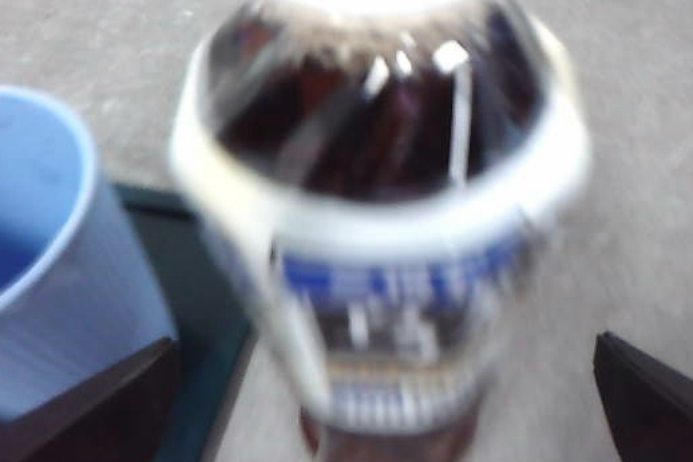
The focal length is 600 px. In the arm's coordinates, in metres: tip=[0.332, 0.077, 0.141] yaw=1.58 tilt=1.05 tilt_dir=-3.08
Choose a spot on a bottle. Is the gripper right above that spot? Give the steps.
Bottle: at (380, 147)
Where the gripper would land: (391, 354)
Offset right in the picture ≈ 0.004 m
Offset up in the picture ≈ -0.004 m
Picture right, in the arm's axes = (cos(yaw), sin(yaw)) = (cos(1.58), sin(1.58)) = (-0.009, 1.000)
Picture up, in the arm's axes = (-sin(yaw), cos(yaw)) = (-1.000, -0.009)
Move = offset right × picture right + offset up × picture up = 0.004 × (-0.009, 1.000) + (-0.004) × (-1.000, -0.009) = (0.004, 0.004) m
New position = tip + move = (0.332, 0.077) + (0.004, 0.004) = (0.336, 0.081) m
Length of the move = √(0.004² + 0.004²) = 0.006 m
Lined up (within 0.02 m)? 0.006 < 0.02, so yes
